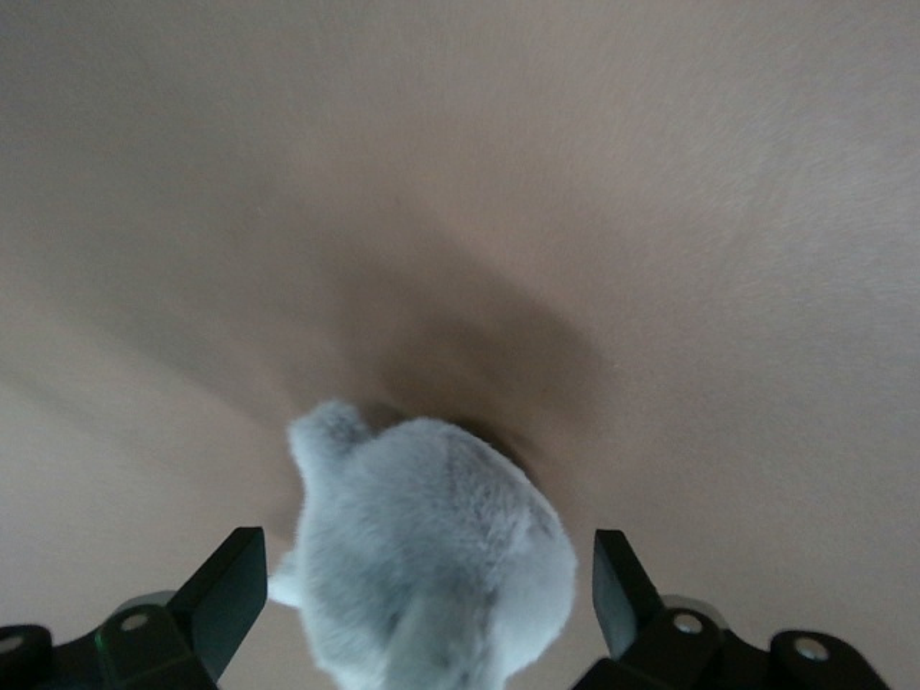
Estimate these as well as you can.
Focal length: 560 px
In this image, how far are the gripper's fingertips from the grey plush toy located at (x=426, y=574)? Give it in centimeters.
Approximately 2.9 cm.
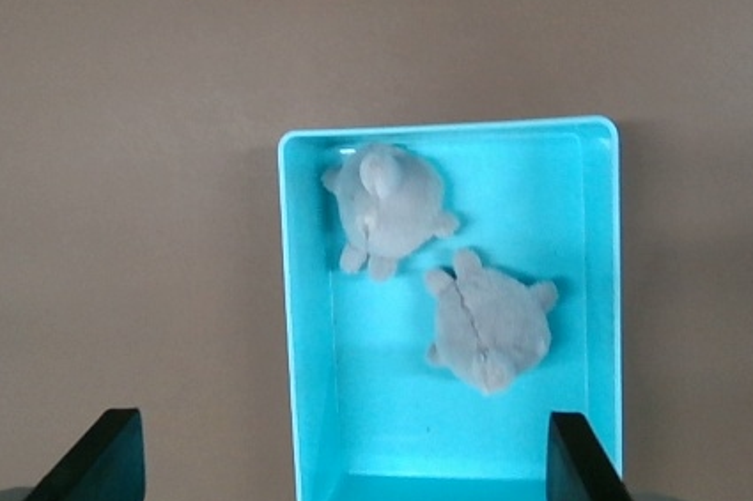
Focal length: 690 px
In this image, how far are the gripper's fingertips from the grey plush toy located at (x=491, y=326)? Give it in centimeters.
Approximately 37.3 cm.
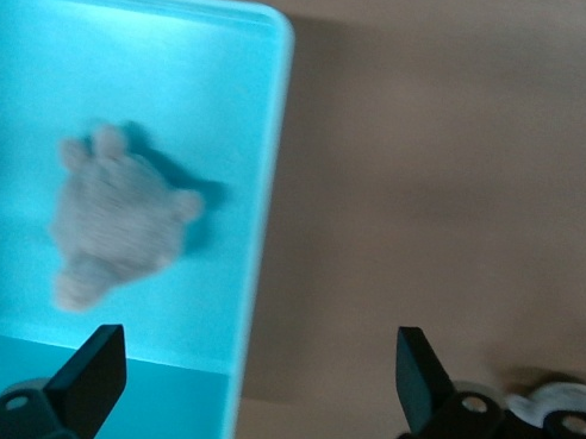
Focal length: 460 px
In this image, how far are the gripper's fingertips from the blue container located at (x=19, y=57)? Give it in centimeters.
Approximately 28.1 cm.
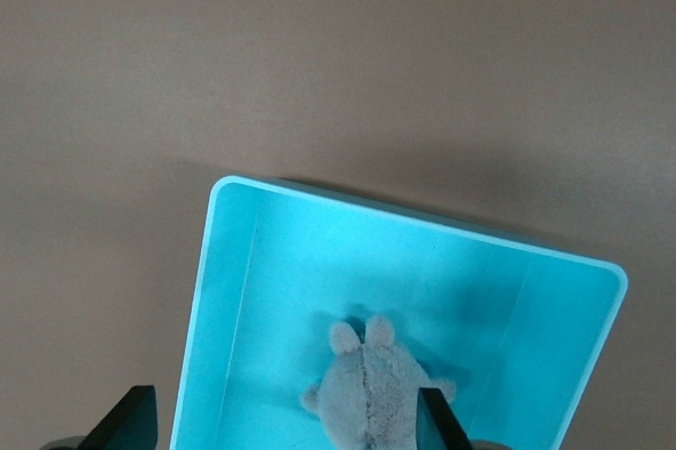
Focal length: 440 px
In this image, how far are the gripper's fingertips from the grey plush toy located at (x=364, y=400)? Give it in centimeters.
Approximately 17.7 cm.
